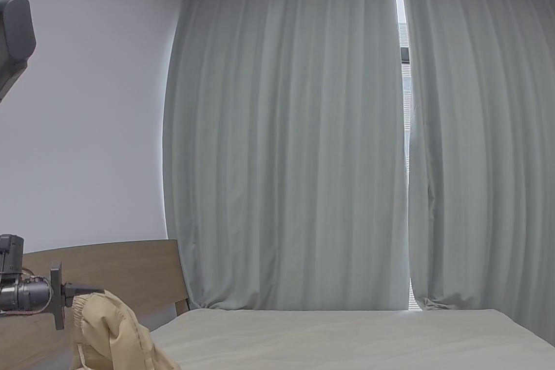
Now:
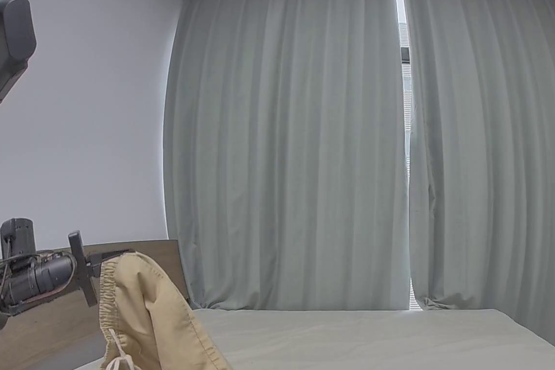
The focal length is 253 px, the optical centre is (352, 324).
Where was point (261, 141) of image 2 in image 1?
[261, 141]
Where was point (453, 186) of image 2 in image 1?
[452, 187]
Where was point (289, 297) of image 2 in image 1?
[289, 297]
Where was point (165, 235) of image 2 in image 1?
[164, 235]
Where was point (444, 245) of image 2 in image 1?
[443, 246]
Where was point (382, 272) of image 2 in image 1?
[381, 272]
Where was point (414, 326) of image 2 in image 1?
[413, 326]
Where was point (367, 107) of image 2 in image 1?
[367, 107]
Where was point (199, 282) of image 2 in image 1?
[198, 282]
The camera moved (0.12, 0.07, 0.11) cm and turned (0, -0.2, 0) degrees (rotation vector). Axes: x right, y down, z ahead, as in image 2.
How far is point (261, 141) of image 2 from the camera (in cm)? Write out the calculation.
In image 1: (261, 141)
Lens distortion: too large to triangulate
Depth by eye: about 117.8 cm
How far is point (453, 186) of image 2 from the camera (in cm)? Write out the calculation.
In image 1: (452, 187)
Lens distortion: too large to triangulate
Depth by eye: about 118.9 cm
